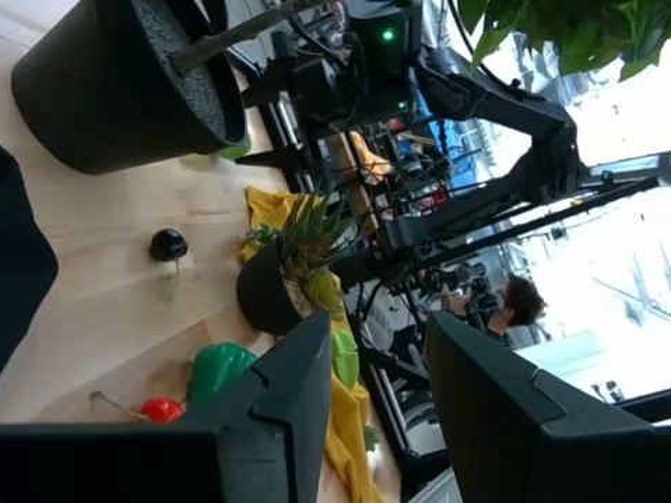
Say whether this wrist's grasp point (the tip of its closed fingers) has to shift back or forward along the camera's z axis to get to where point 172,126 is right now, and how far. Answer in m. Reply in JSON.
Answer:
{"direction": "forward", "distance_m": 0.143}

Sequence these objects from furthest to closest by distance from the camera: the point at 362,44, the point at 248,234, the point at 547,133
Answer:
1. the point at 547,133
2. the point at 248,234
3. the point at 362,44

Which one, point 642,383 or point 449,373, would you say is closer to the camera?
point 449,373

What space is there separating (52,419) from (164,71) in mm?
178

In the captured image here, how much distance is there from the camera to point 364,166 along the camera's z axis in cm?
192.4

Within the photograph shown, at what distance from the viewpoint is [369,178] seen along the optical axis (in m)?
1.86

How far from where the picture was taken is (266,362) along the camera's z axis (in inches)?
3.03

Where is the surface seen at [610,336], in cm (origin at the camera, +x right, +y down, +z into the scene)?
(231.0, 71.0, 372.5)

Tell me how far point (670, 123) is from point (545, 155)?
275.3 centimetres

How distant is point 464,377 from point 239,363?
0.26 metres

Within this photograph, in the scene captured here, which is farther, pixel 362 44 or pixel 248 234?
pixel 248 234

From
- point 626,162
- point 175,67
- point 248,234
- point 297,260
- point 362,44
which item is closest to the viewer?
point 175,67

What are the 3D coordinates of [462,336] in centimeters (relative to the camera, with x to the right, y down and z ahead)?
(2.5, 1.7, 8.9)

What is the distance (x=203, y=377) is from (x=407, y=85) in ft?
1.16

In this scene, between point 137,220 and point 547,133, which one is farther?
point 547,133

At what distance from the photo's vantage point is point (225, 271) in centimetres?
43.7

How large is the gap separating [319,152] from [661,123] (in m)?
3.04

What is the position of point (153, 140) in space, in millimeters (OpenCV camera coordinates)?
(-105, -64, 263)

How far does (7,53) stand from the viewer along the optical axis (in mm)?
271

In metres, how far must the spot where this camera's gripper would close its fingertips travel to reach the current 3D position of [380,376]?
0.72

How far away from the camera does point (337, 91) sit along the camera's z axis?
1.542 ft

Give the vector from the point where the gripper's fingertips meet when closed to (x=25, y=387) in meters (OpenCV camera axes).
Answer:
(-0.155, 0.043, 0.100)

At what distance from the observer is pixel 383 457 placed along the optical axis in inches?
28.21

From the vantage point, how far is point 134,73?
0.763 feet

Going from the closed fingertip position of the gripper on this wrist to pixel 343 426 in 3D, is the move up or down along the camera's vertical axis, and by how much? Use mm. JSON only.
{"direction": "down", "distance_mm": 191}

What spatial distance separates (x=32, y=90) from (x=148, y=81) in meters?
0.08

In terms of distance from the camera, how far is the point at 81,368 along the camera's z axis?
9.55 inches
